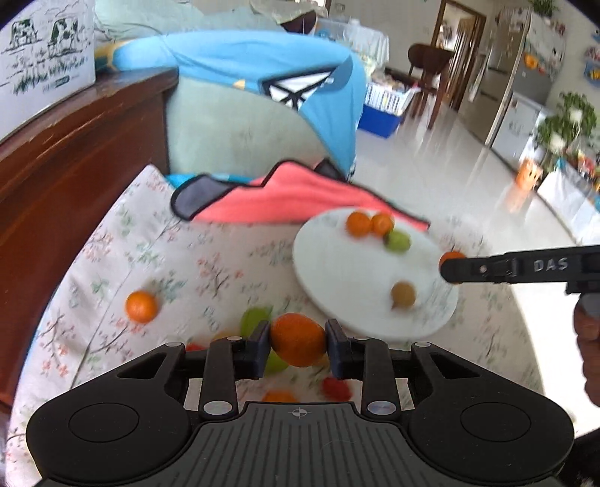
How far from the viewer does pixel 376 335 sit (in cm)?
24.6

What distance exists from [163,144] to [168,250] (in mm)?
216

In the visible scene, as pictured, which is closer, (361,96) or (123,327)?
(123,327)

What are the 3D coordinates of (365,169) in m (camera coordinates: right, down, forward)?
(0.314, -0.438, 1.290)

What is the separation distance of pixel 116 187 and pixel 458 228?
20.92 inches

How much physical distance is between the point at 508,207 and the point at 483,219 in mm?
484

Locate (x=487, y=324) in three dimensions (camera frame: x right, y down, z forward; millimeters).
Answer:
(237, 83, 292)

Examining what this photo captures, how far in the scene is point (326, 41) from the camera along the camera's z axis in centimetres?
31.1

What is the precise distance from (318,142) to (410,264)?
0.227m

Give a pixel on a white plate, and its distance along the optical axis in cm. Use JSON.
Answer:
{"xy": [356, 300], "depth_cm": 28.4}

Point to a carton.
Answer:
[41,53]

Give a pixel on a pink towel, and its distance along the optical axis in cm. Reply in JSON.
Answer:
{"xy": [281, 201], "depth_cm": 36.0}

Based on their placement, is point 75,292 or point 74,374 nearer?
point 74,374

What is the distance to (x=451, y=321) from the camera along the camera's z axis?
287 mm

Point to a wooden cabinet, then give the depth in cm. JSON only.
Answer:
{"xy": [75, 168], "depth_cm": 20.6}

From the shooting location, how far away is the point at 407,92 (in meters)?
1.391

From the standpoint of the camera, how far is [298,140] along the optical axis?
0.405 metres

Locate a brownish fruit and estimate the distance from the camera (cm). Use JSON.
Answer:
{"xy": [403, 295], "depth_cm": 27.7}

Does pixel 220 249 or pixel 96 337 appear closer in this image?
pixel 96 337

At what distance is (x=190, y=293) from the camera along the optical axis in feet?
0.863

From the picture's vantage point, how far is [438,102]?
1982 millimetres

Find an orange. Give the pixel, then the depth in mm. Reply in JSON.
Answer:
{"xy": [298, 339], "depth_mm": 130}

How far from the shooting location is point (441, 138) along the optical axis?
2.093 metres
